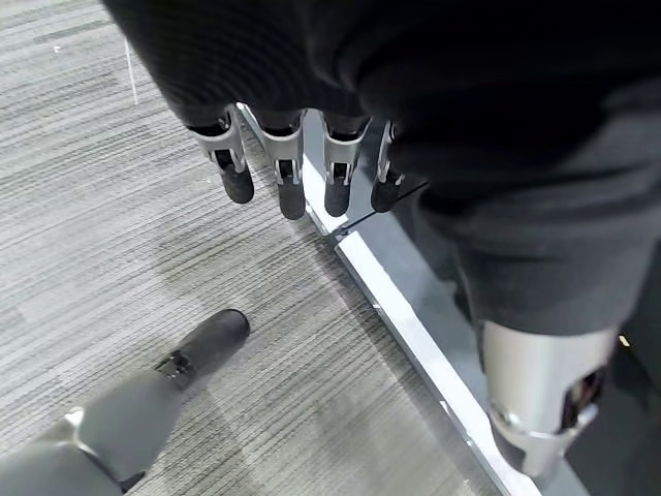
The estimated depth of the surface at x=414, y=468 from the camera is 51.2cm.
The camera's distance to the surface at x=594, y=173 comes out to 4.6cm.
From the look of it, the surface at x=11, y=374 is 42.9cm from the camera.
